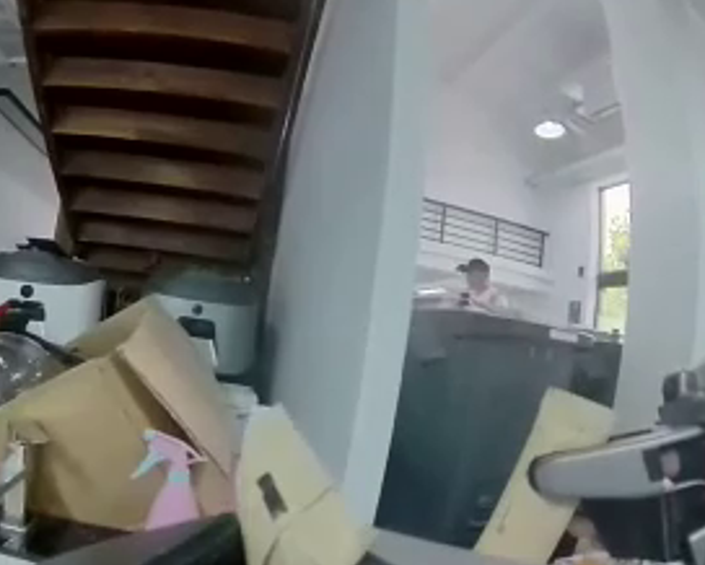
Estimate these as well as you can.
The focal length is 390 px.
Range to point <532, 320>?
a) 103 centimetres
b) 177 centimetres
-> a)
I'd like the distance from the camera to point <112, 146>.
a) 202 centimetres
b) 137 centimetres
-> a)
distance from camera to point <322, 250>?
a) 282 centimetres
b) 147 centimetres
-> b)
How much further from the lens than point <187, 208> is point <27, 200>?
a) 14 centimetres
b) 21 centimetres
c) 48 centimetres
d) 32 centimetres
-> c)
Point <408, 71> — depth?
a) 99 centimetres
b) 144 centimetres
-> a)
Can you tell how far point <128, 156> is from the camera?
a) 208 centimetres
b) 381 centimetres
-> a)
